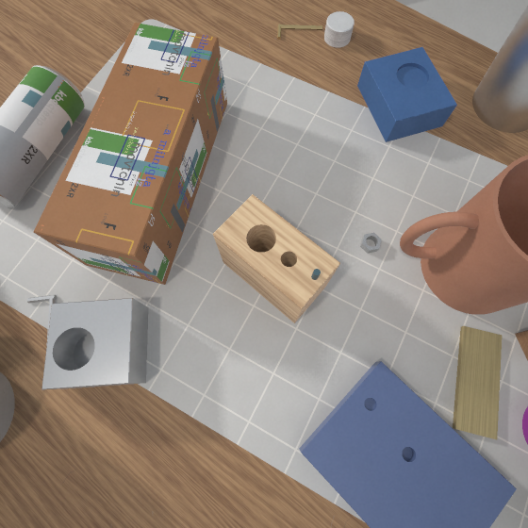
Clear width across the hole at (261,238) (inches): 1
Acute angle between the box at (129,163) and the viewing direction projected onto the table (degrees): 15
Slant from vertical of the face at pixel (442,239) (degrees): 0
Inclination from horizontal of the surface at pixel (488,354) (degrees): 0
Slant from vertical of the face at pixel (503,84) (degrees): 4
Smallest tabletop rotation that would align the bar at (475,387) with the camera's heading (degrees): 16
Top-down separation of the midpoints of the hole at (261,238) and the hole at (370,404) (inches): 6
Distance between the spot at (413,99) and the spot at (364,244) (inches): 6
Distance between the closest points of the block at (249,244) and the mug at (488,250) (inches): 2
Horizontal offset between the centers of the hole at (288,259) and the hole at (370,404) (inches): 5
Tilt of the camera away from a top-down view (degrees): 18
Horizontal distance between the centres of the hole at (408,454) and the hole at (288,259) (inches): 6
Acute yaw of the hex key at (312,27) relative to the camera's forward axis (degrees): 86
